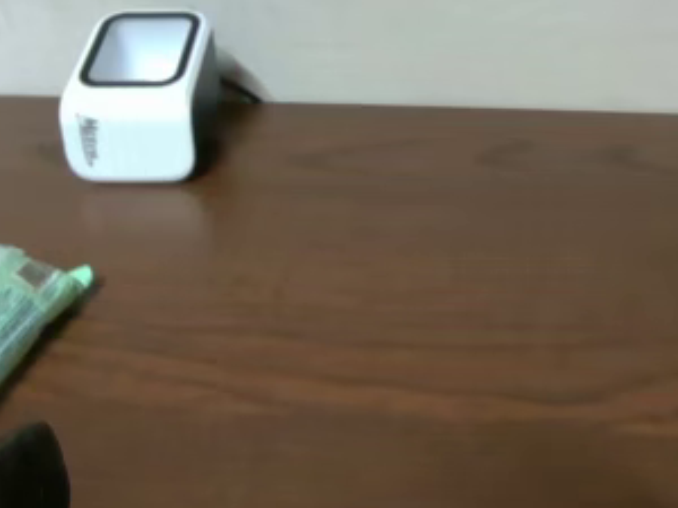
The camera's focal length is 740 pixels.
Question: Can you tell how far the spot at pixel (500, 308) is from the camera, in cm? A rough figure will do.
Answer: 38 centimetres.

Question: Say the depth of the spot at pixel (667, 127). (in cm) A rough figure will do.
Answer: 54 centimetres.

Question: Looking at this photo, is the spot at pixel (661, 290) or the spot at pixel (364, 475) farther from where the picture was taken?
Answer: The spot at pixel (661, 290).

